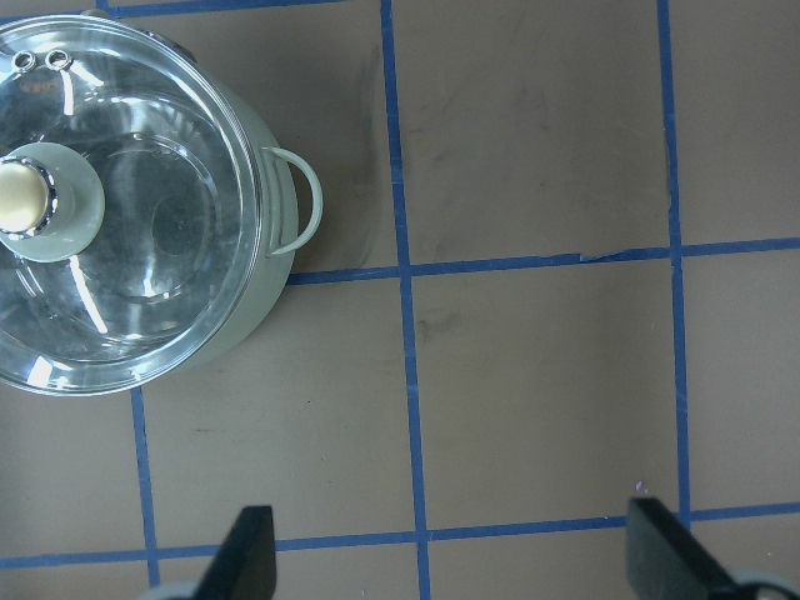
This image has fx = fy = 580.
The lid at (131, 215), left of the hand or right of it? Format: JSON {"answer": "left"}
